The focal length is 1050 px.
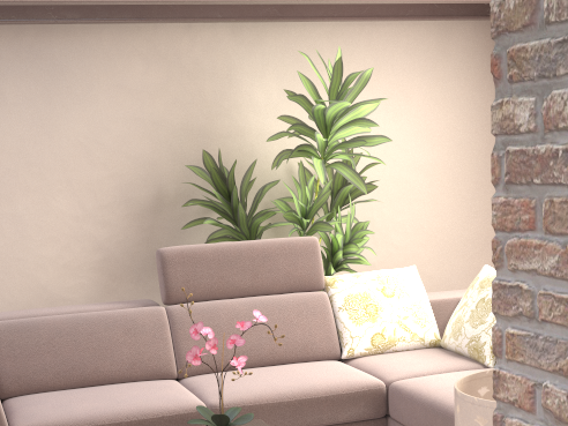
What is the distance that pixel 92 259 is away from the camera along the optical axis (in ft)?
18.4

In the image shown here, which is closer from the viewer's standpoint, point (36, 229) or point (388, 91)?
point (36, 229)

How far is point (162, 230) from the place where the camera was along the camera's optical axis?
5.73 meters

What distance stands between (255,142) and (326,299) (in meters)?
1.25

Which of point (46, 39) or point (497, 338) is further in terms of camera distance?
point (46, 39)

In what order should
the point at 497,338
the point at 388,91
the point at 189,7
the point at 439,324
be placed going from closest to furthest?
the point at 497,338 < the point at 439,324 < the point at 189,7 < the point at 388,91

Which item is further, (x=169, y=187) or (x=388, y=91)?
(x=388, y=91)

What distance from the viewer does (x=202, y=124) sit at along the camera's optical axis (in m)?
5.79

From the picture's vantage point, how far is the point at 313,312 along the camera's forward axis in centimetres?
492

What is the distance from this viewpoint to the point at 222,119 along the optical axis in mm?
5825

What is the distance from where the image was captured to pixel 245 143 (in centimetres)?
587

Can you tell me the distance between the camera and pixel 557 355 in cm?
165

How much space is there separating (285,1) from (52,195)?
1548mm

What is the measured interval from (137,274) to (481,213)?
2.10m

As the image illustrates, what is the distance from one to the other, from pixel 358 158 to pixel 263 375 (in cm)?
172

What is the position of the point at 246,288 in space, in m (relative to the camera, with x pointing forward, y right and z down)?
(4.90, -0.17, 0.35)

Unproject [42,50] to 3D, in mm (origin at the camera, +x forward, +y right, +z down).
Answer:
(5523, -1215, -796)

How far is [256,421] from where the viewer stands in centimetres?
390

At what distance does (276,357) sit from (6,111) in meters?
1.92

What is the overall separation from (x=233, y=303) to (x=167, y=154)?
3.94ft

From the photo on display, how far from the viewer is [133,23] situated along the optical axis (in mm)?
5662

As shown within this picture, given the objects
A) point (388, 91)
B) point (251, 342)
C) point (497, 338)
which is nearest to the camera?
point (497, 338)

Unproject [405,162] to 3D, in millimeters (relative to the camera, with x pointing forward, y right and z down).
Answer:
(6177, 703, -279)
